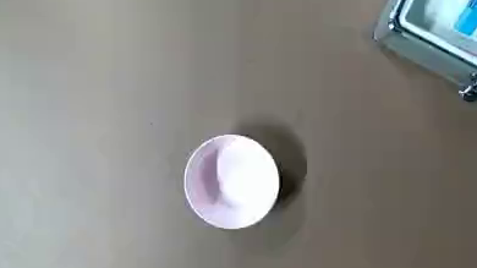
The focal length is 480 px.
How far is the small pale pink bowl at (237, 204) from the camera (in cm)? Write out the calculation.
Physical size: about 12.4 cm
Edge pixels: (231, 135), (231, 229)
Size in pixels = 229 - 135 = 94 px
Depth = focal length * physical size / size in pixels = 480 * 12.4 / 94 = 63.3 cm
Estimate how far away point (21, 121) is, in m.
0.624
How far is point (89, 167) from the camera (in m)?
0.635
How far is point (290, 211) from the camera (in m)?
0.648
